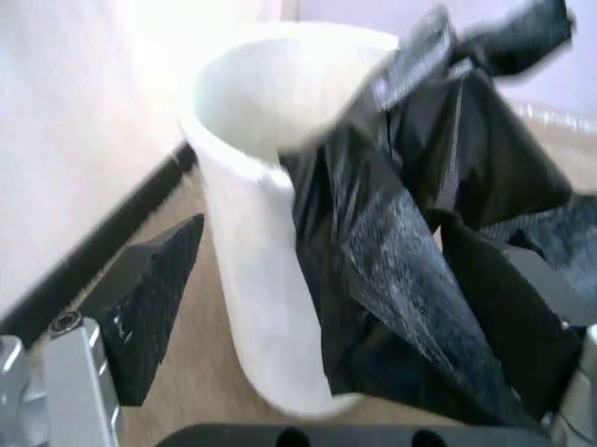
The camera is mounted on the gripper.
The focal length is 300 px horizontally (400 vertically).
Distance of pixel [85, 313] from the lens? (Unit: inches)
Somewhere near 2.9in.
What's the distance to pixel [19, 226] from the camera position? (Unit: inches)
That's 14.0in.
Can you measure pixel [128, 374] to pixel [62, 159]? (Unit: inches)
That's roughly 16.4in.
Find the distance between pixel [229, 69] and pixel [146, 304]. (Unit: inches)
About 10.8in apart.
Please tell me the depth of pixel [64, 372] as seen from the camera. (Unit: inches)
Close to 2.4in.
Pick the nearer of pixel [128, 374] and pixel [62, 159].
The closer one is pixel [128, 374].
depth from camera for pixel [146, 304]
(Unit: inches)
Around 3.4in.
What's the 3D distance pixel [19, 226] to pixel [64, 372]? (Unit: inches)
The distance is about 16.1in.
